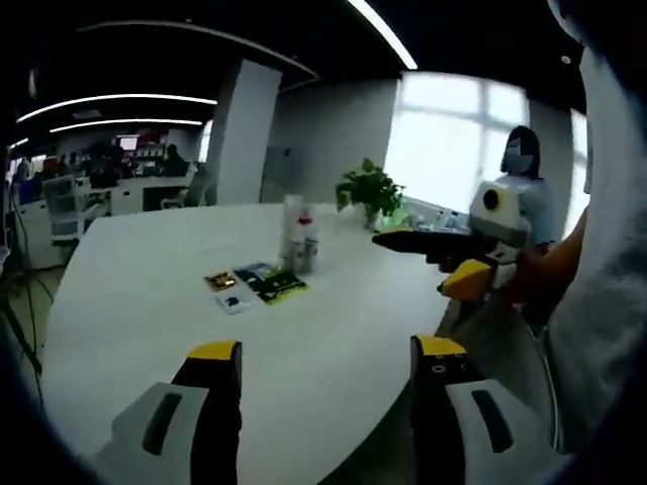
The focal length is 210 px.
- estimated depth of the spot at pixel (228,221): 0.8 metres.
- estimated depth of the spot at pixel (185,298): 0.3 metres.
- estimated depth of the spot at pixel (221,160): 2.4 metres.
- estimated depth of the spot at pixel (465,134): 1.8 metres.
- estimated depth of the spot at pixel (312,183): 3.2 metres.
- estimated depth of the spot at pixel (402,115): 2.2 metres.
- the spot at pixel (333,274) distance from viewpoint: 0.6 metres.
